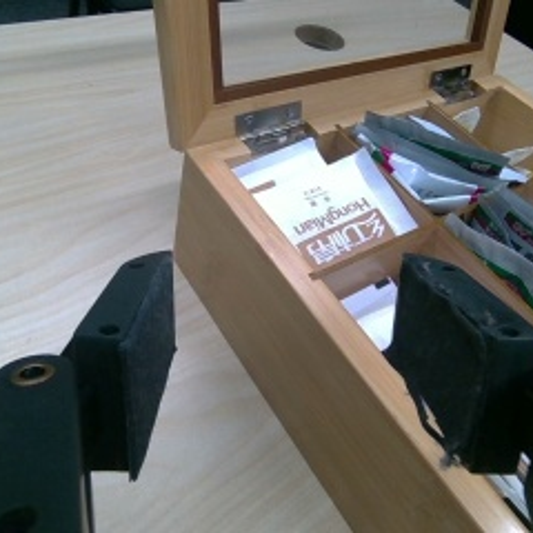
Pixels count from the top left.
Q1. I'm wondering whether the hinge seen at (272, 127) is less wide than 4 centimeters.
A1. yes

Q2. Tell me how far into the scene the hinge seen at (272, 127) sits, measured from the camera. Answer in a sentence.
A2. The depth at the hinge seen at (272, 127) is 22.7 centimeters.

